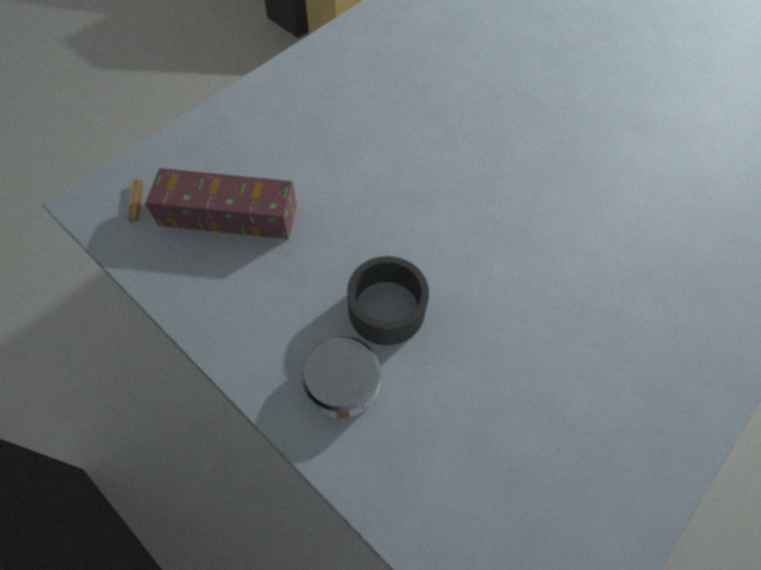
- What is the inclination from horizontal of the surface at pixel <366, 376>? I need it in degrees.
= 0
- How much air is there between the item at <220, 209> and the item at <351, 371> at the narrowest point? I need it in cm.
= 16
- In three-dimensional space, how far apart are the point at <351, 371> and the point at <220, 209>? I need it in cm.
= 26
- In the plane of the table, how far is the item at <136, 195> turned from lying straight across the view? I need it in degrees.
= 84
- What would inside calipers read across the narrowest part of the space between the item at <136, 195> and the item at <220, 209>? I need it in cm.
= 3
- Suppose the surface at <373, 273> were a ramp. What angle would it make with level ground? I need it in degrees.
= 90
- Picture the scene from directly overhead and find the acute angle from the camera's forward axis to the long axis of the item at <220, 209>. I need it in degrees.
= 86
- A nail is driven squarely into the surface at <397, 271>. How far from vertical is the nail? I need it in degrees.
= 90
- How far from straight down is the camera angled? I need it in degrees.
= 29
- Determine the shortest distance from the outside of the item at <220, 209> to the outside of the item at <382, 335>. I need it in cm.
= 11
